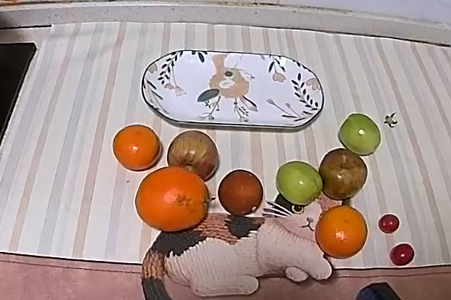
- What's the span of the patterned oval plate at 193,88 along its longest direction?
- Approx. 28.2 centimeters.
